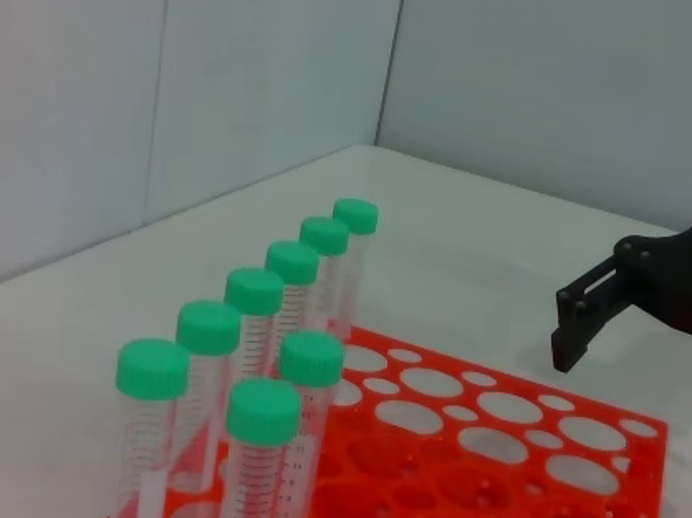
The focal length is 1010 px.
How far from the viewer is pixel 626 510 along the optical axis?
393mm

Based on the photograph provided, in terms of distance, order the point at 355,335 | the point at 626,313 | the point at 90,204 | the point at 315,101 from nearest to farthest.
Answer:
the point at 355,335
the point at 90,204
the point at 626,313
the point at 315,101

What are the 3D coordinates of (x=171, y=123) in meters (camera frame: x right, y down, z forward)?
(-0.118, -0.092, 0.680)

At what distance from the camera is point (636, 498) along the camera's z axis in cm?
39.8

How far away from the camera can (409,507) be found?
369 mm

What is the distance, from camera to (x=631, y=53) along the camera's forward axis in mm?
887

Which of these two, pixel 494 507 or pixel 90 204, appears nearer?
pixel 494 507

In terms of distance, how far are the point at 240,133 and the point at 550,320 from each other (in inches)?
10.75

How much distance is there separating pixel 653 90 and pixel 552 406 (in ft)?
1.67

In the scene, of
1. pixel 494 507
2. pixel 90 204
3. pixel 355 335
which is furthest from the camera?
pixel 90 204

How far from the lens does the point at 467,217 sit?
2.784 feet

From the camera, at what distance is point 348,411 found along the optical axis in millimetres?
422

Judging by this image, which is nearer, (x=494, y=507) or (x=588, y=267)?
(x=494, y=507)

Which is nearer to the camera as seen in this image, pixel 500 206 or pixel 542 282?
pixel 542 282

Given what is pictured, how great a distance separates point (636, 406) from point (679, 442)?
0.04 meters

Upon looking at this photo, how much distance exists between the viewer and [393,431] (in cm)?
41.9

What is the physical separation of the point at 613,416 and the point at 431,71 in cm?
56.8

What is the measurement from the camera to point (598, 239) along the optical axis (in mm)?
858

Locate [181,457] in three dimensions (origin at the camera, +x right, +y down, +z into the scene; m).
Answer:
(-0.056, 0.068, 0.347)

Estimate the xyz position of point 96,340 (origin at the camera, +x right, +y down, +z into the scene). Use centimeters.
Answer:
(-13.5, 4.4, 54.8)

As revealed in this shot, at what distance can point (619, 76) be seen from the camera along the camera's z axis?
0.90 metres

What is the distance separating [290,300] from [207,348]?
69mm

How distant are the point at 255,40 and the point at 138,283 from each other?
22.5 cm
